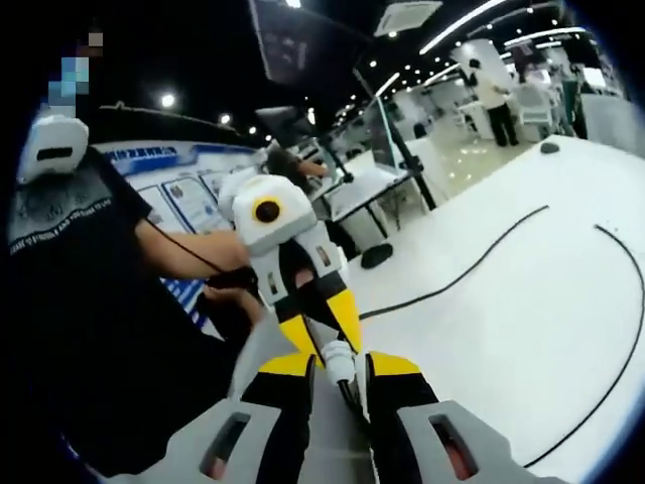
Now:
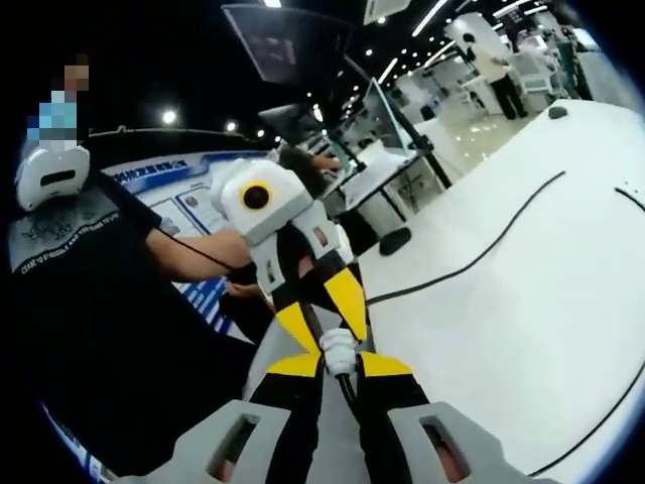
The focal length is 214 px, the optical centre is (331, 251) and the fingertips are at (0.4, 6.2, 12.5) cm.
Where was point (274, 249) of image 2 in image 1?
[276, 262]
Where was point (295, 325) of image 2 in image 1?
[298, 335]
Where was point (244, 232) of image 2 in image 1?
[249, 242]
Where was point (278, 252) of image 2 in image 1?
[280, 265]
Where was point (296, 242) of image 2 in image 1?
[297, 257]
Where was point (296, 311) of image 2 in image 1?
[299, 323]
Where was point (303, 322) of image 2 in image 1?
[306, 333]
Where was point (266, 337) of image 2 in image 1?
[250, 339]
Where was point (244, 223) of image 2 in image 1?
[251, 234]
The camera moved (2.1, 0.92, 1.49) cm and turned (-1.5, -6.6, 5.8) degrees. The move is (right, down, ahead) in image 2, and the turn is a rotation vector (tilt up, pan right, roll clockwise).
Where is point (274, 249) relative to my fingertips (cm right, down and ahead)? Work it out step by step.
In image 1: (276, 262)
Lens distortion: small
With the camera's turn undone = (276, 262) rotated by (1.5, 6.6, -5.8) degrees = (303, 260)
Parallax in x = 303 - 274 = 29 px
Pixels from centre = 303 - 331 = -28 px
Depth = (focal length × move right - pixels from centre × move ahead) / parallax = (214 × 2.1 - (-28) × 1.49) / 29 = (449.4 - (-41.72)) / 29 = 491.12 / 29 = 16.9 cm
Right of the camera = (x - centre x) × depth / focal length = (274 - 331) × 16.9 / 214 = -4.5 cm
Down from the camera = (y - centre y) × depth / focal length = (249 - 251) × 16.9 / 214 = -0.2 cm
Offset = (right, down, depth) - fingertips = (-4.5, -0.2, 16.9) - (0.4, 6.2, 12.5) = (-4.9, -6.4, 4.4) cm
Between the fingers? no
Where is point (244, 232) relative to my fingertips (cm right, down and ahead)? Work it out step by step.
In image 1: (249, 242)
Lens distortion: small
With the camera's turn undone = (249, 242) rotated by (1.5, 6.6, -5.8) degrees = (275, 244)
Parallax in x = 275 - 244 = 31 px
Pixels from centre = 275 - 331 = -56 px
Depth = (focal length × move right - pixels from centre × move ahead) / parallax = (214 × 2.1 - (-56) × 1.49) / 31 = (449.4 - (-83.44)) / 31 = 532.84 / 31 = 17.2 cm
Right of the camera ≈ -7.5 cm
Down from the camera ≈ -1.6 cm
Offset = (right, down, depth) - fingertips = (-7.5, -1.6, 17.2) - (0.4, 6.2, 12.5) = (-7.9, -7.8, 4.7) cm
Between the fingers? no
